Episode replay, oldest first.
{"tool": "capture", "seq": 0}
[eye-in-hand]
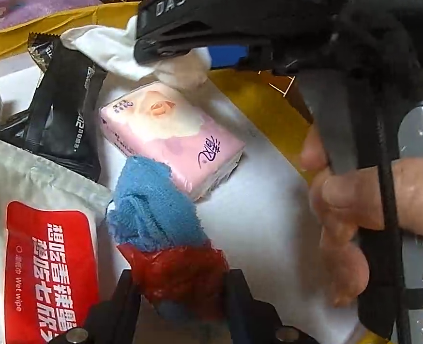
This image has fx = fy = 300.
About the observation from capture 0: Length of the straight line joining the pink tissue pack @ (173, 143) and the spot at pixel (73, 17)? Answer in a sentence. Between the pink tissue pack @ (173, 143) and the spot at pixel (73, 17), the distance is 16.1 cm.
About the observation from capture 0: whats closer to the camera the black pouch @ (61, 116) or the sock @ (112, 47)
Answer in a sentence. Measured from the camera, the closer of the black pouch @ (61, 116) and the sock @ (112, 47) is the black pouch.
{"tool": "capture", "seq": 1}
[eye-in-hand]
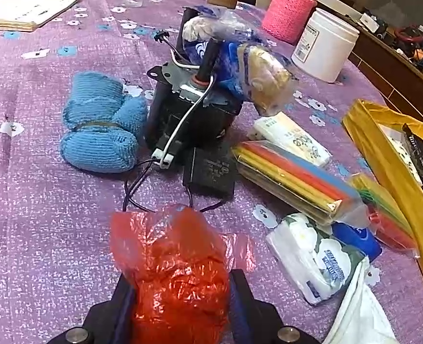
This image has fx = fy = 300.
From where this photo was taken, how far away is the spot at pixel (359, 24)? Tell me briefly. The spot at pixel (359, 24) sits 105.4 cm from the camera.
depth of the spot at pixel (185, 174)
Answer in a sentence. Seen from the camera, the spot at pixel (185, 174) lies at a depth of 17.8 cm.
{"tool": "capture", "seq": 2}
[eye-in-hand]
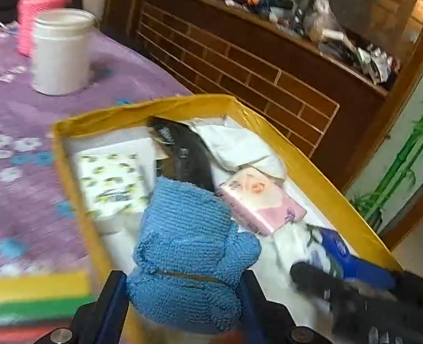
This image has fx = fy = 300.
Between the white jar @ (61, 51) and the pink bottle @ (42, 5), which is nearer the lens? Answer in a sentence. Of the pink bottle @ (42, 5) and the white jar @ (61, 51), nearest the camera position is the white jar.
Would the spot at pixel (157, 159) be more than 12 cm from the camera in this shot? Yes
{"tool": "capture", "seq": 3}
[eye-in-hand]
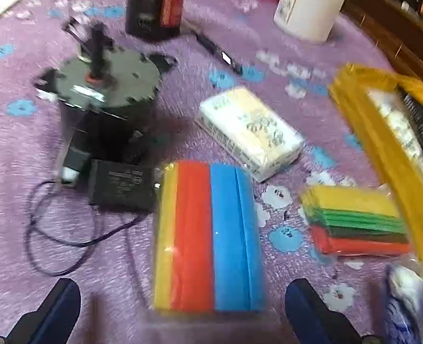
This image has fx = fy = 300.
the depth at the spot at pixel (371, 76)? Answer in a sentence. Relative to the camera, the spot at pixel (371, 76) sits at a depth of 28.7 cm.
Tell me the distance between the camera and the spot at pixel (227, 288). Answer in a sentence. The camera sees the spot at pixel (227, 288) at a depth of 12.1 cm.
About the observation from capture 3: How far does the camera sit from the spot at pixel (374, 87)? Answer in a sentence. The spot at pixel (374, 87) lies at roughly 29.4 cm from the camera.
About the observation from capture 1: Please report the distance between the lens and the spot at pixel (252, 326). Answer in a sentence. From the lens, the spot at pixel (252, 326) is about 8.0 cm away.
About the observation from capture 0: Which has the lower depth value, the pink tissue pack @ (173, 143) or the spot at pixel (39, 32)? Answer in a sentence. Comparing how far the pink tissue pack @ (173, 143) and the spot at pixel (39, 32) are from the camera, the nearer is the pink tissue pack @ (173, 143).
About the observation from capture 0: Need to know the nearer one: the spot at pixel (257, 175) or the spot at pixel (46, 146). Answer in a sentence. Of the spot at pixel (257, 175) and the spot at pixel (46, 146), the one in front from the camera's view is the spot at pixel (46, 146).
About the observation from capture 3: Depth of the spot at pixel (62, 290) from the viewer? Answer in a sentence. The distance between the lens and the spot at pixel (62, 290) is 9.2 cm.
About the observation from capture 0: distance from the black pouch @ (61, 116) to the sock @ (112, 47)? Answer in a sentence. Measured point to point, the black pouch @ (61, 116) and the sock @ (112, 47) are 7.2 cm apart.
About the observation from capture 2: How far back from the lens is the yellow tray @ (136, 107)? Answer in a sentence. From the lens, the yellow tray @ (136, 107) is about 30.5 cm away.
